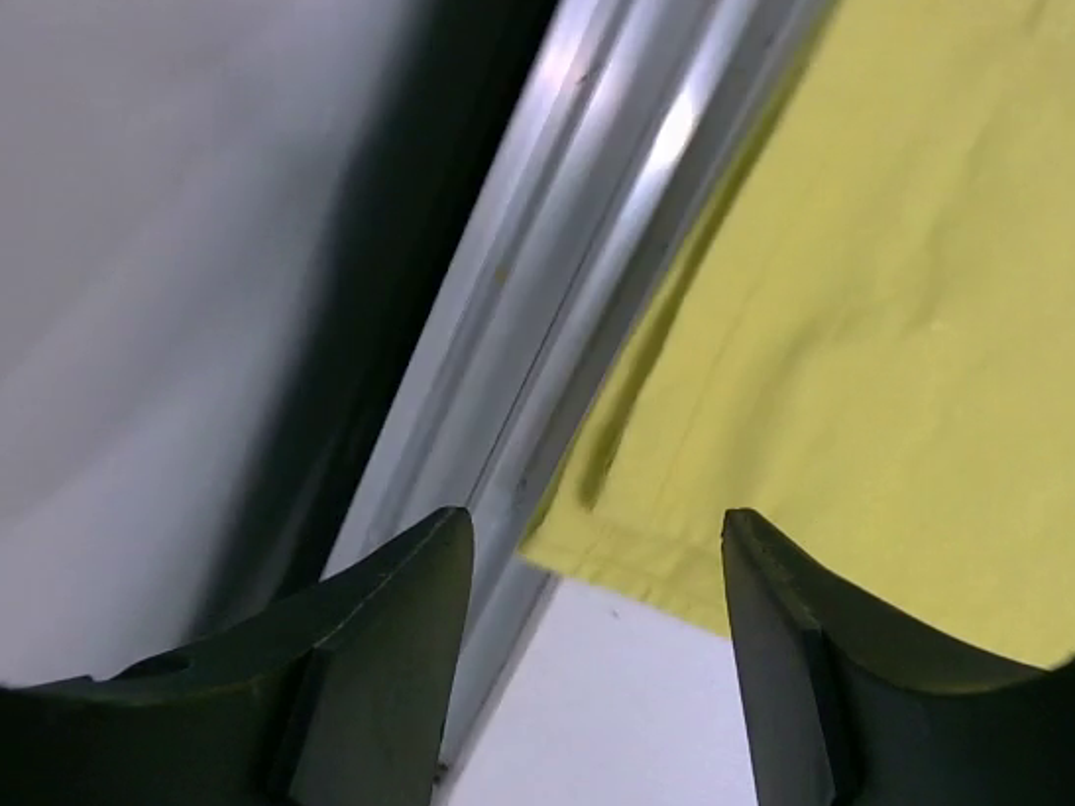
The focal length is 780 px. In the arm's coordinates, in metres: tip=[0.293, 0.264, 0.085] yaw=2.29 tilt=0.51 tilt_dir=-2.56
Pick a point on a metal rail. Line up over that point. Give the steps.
Metal rail: pixel (600, 254)
Going straight down, the gripper lands at: (584, 356)
Gap right in the picture ~ 0.006 m
Gap up in the picture ~ 0.032 m
Picture right, in the arm's axes = (cos(yaw), sin(yaw)) = (cos(2.29), sin(2.29)) = (-0.659, 0.752)
Picture up, in the arm's axes = (-sin(yaw), cos(yaw)) = (-0.752, -0.659)
Move = gap right * picture right + gap up * picture up = 0.006 * (-0.659, 0.752) + 0.032 * (-0.752, -0.659) = (-0.028, -0.017) m
Target = tip + move = (0.293, 0.264) + (-0.028, -0.017) = (0.265, 0.247) m
Length of the move = sqrt((-0.028)**2 + (-0.017)**2) = 0.033 m
Lined up to begin with (within 0.02 m)? 0.033 >= 0.02, so no
